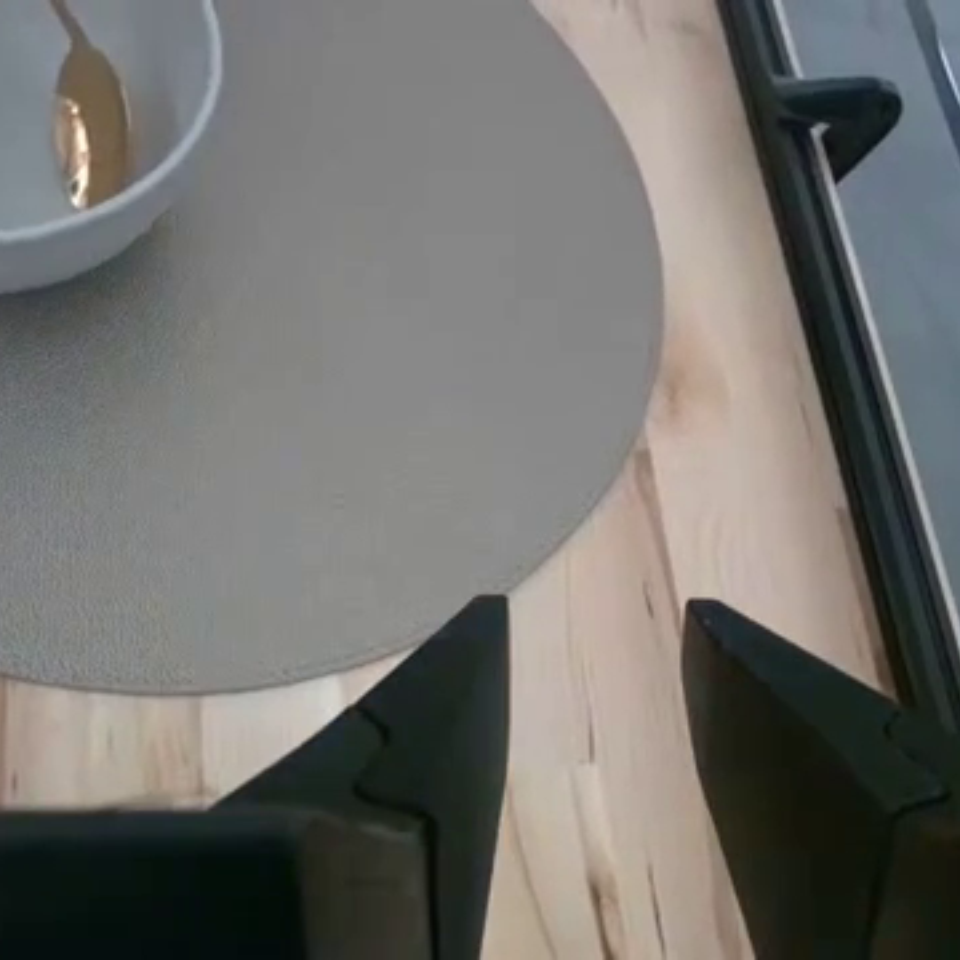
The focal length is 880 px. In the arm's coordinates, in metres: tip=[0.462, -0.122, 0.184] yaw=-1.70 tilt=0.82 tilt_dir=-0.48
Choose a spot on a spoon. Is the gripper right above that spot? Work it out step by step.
Spoon: at (92, 110)
Going straight down, the gripper lands at: (343, 768)
Offset right in the image ≈ -0.112 m
Offset up in the image ≈ 0.222 m
Image right, in the arm's axes = (cos(yaw), sin(yaw)) = (cos(-1.70), sin(-1.70)) = (-0.129, -0.992)
Image up, in the arm's axes = (-sin(yaw), cos(yaw)) = (0.992, -0.129)
Move = offset right × image right + offset up × image up = -0.112 × (-0.129, -0.992) + 0.222 × (0.992, -0.129) = (0.235, 0.082) m
Target = tip + move = (0.462, -0.122) + (0.235, 0.082) = (0.697, -0.040) m
Distance to move = √(0.235² + 0.082²) = 0.249 m
Lined up (within 0.02 m)? 0.249 ≥ 0.02, so no
